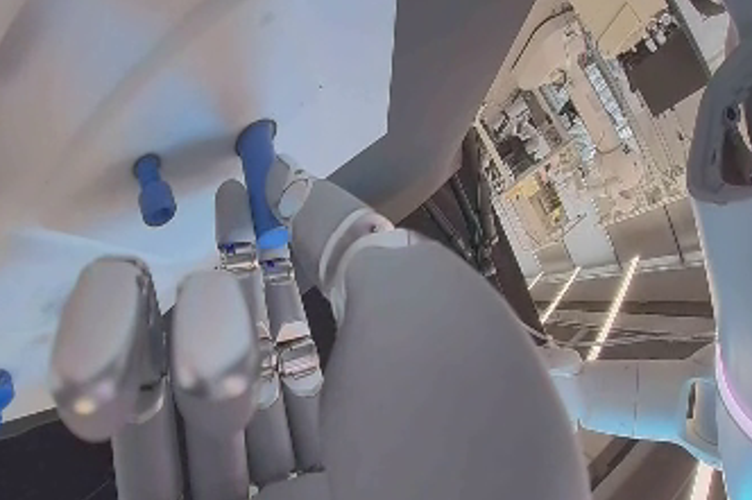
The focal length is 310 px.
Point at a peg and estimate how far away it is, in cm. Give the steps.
Location: (155, 188)
Endpoints: (144, 154), (162, 224)
Apparent size = √((162 − 144)² + (224 − 154)²) = 72 px
Actual size ≈ 2.4 cm
Distance from the camera = focal length × actual size ÷ apparent size = 310 × 2.4 ÷ 72 = 10.3 cm
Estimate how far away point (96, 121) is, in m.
0.07
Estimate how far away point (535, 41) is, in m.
1.71
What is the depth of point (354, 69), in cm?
14.3
